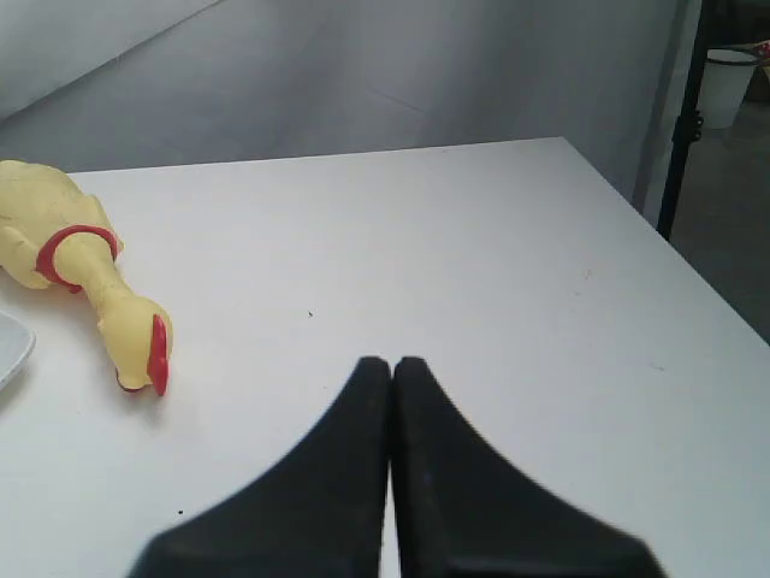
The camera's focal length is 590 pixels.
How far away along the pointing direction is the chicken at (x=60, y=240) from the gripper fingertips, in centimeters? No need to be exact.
Around 30 cm
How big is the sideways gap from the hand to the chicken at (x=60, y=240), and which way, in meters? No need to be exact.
Left by 0.23 m
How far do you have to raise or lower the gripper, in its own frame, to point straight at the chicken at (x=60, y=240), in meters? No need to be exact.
Down by 0.06 m
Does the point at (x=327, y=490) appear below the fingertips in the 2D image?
Yes
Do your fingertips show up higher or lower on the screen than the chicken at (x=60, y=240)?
Lower
